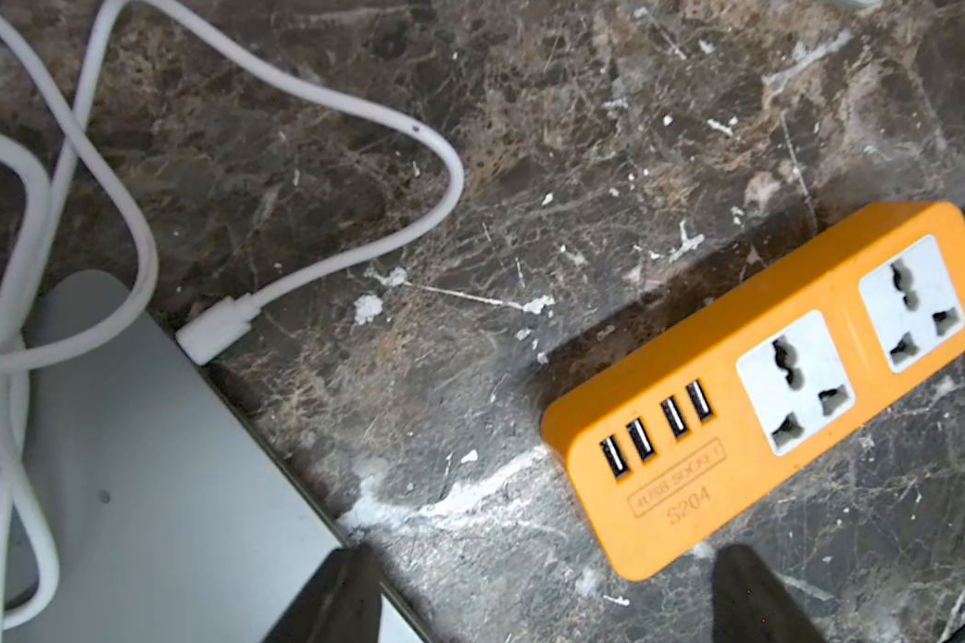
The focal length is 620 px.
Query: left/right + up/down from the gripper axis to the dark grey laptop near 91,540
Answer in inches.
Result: Left by 4.8 in, down by 2.4 in
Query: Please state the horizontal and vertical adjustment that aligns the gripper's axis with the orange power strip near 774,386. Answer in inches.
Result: Right by 3.0 in, down by 1.7 in
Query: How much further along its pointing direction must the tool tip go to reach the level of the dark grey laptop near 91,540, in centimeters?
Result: 5.4 cm
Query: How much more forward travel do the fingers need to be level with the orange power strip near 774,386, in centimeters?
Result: 9.4 cm
